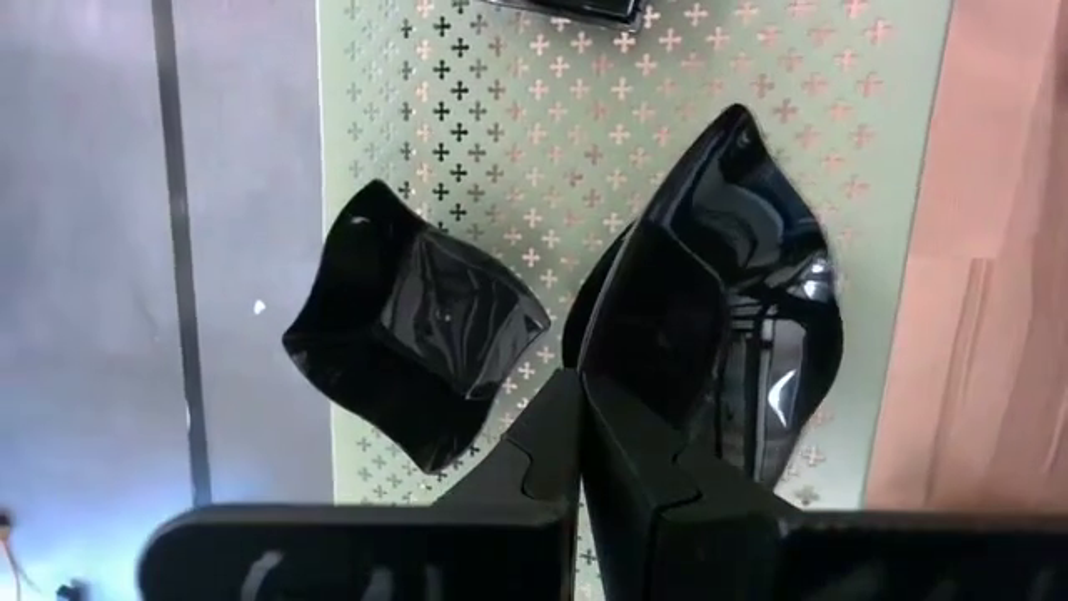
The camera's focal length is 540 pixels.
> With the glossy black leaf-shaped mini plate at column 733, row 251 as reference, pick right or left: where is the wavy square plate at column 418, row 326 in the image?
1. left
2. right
1
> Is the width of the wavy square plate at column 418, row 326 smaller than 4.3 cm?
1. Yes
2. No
2
